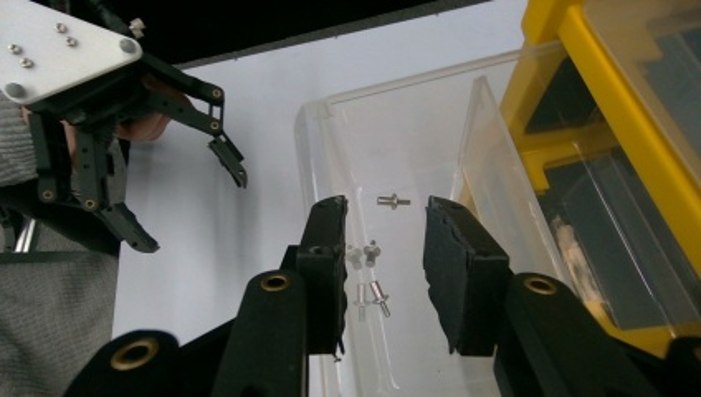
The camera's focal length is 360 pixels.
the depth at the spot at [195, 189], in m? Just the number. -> 0.377
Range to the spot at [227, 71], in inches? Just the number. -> 17.4
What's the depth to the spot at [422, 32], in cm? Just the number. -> 43.3
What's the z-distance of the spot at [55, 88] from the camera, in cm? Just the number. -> 19.2
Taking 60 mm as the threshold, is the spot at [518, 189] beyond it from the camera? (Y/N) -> Y
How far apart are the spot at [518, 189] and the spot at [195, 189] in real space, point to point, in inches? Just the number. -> 13.1
